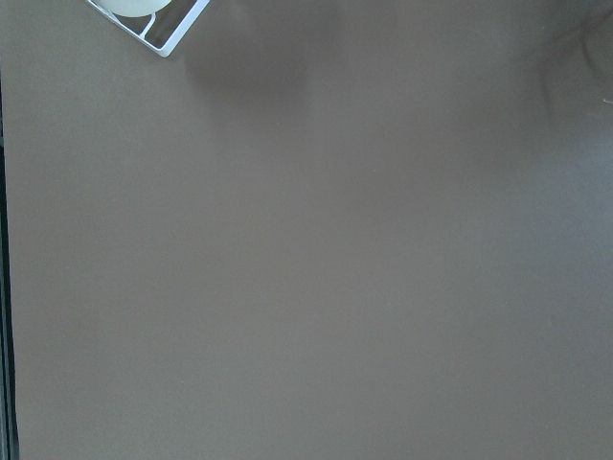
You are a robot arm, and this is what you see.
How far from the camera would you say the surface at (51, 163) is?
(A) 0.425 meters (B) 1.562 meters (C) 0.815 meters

(A) 0.425 meters

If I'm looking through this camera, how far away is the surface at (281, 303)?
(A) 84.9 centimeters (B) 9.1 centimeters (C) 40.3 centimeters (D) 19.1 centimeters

(C) 40.3 centimeters

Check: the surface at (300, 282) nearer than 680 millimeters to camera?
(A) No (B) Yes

(B) Yes

